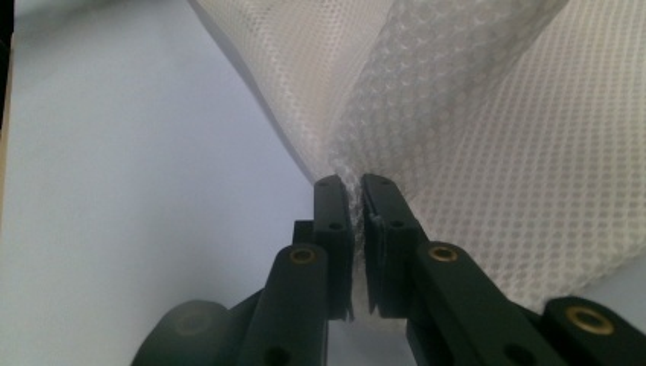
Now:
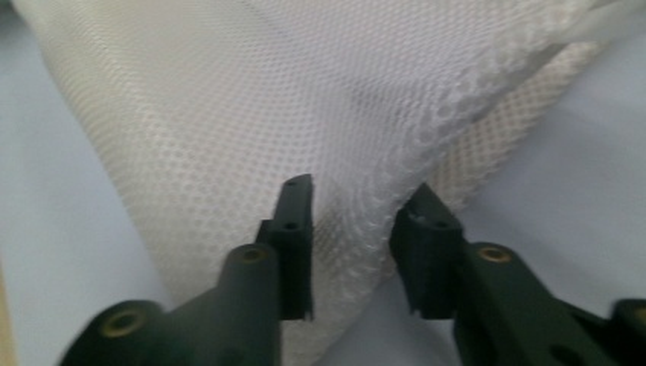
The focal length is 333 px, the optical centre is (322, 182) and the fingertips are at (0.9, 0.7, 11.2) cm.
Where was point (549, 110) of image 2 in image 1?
[636, 262]
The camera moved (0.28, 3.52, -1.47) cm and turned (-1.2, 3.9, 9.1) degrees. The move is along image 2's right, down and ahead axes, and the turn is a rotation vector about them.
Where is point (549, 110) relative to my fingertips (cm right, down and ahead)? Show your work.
Match in image 1: (636, 262)
Lens distortion: small
Without the rotation = (636, 262) rotated by (1.2, -3.9, -9.1) degrees = (602, 205)
Disparity in y = 205 - 110 = 95 px
Pixels from centre = 205 - 182 = 23 px
Depth = (focal length * move down - pixels from centre * move ahead) / disparity = (333 * 3.52 - 23 * (-1.47)) / 95 = (1172.16 - (-33.81)) / 95 = 1205.97 / 95 = 12.7 cm
Right of the camera = (x - centre x) * depth / focal length = (549 - 322) * 12.7 / 333 = 8.7 cm
Down from the camera = (y - centre y) * depth / focal length = (110 - 182) * 12.7 / 333 = -2.7 cm
Offset = (right, down, depth) - fingertips = (8.7, -2.7, 12.7) - (0.9, 0.7, 11.2) = (7.8, -3.4, 1.5) cm
Between the fingers? no
